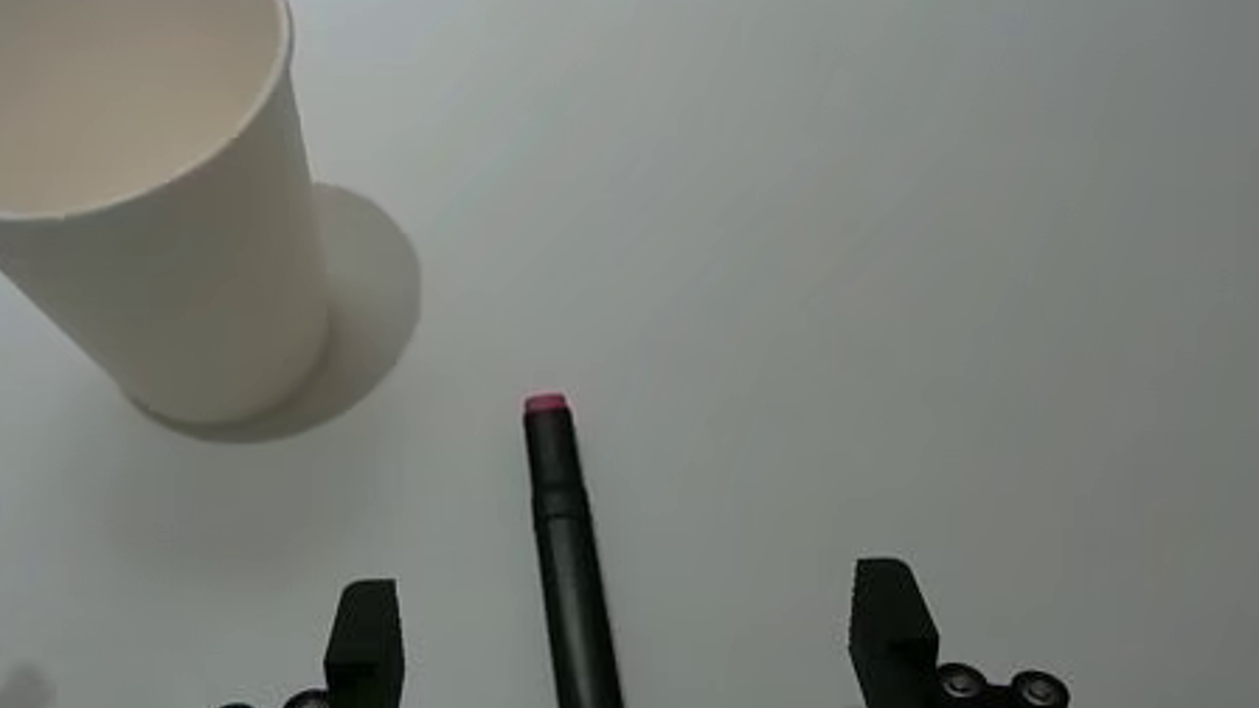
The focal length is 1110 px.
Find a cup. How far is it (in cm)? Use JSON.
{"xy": [82, 102], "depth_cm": 27.7}
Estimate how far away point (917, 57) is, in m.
0.39
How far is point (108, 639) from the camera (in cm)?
27.9
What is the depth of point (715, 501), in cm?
29.9
